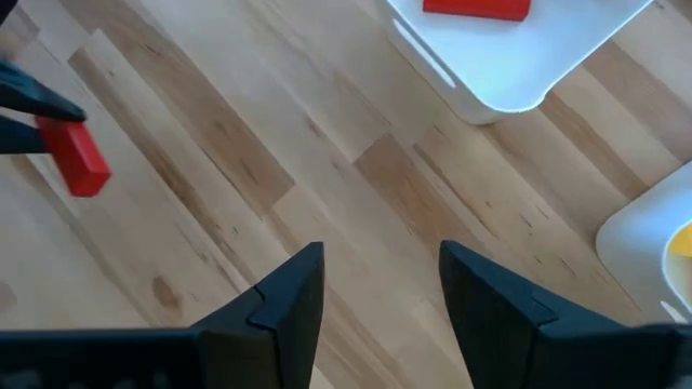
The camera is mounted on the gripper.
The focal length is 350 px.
<question>Which half of a non-mirrored copy of this photo contains the red block @ (x=66, y=135), right or left?</question>
<answer>Left.</answer>
<question>To measure how far the red block @ (x=66, y=135) is from the gripper, holding the tape's zero end at the red block @ (x=66, y=135), which way would the tape run as seen from the camera, left or right?</question>
<answer>Right.</answer>
